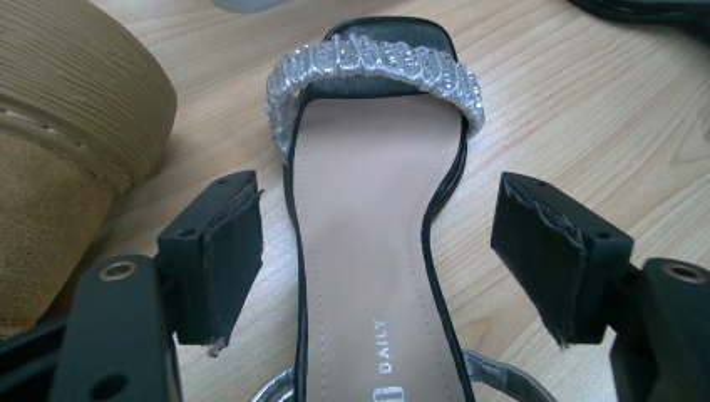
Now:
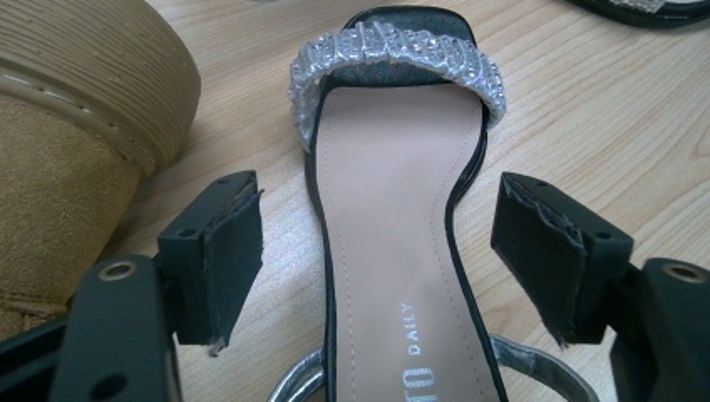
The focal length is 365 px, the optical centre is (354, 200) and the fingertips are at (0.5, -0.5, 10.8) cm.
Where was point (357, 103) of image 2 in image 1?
[336, 114]
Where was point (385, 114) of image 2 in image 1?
[364, 126]
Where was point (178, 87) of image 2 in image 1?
[150, 104]
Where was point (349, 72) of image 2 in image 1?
[327, 84]
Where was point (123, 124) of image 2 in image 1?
[90, 142]
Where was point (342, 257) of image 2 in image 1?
[316, 272]
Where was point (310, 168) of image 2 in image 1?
[288, 181]
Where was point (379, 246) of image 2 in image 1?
[353, 261]
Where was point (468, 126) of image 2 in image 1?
[447, 136]
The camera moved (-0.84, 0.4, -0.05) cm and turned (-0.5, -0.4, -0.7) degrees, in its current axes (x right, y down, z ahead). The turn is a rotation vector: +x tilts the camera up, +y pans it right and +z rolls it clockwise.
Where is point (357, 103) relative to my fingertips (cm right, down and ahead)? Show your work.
Same point in image 1: (336, 114)
Lens distortion: small
With the camera's turn undone = (336, 114) rotated by (0.5, 0.4, 0.7) degrees = (340, 110)
Parallax in x = 340 - 357 = -17 px
Pixels from centre = 340 - 354 = -14 px
Depth = (focal length * move right - pixels from centre * move ahead) / parallax = (365 * (-0.84) - (-14) * (-0.05)) / (-17) = (-306.6 - 0.7) / (-17) = -307.3 / (-17) = 18.1 cm
Right of the camera = (x - centre x) * depth / focal length = (357 - 354) * 18.1 / 365 = 0.1 cm
Down from the camera = (y - centre y) * depth / focal length = (103 - 200) * 18.1 / 365 = -4.8 cm
Offset = (right, down, depth) - fingertips = (0.1, -4.8, 18.1) - (0.5, -0.5, 10.8) = (-0.4, -4.3, 7.3) cm
Between the fingers? no
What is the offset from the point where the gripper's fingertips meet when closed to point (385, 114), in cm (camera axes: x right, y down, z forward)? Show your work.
Same point in image 1: (364, 126)
Lens distortion: small
With the camera's turn undone = (364, 126) rotated by (0.5, 0.4, 0.7) degrees = (367, 123)
Parallax in x = 367 - 385 = -18 px
Pixels from centre = 367 - 354 = 13 px
Depth = (focal length * move right - pixels from centre * move ahead) / parallax = (365 * (-0.84) - 13 * (-0.05)) / (-18) = (-306.6 - (-0.65)) / (-18) = -305.95 / (-18) = 17.0 cm
Right of the camera = (x - centre x) * depth / focal length = (385 - 354) * 17.0 / 365 = 1.4 cm
Down from the camera = (y - centre y) * depth / focal length = (114 - 200) * 17.0 / 365 = -4.0 cm
Offset = (right, down, depth) - fingertips = (1.4, -4.0, 17.0) - (0.5, -0.5, 10.8) = (0.9, -3.5, 6.2) cm
Between the fingers? no
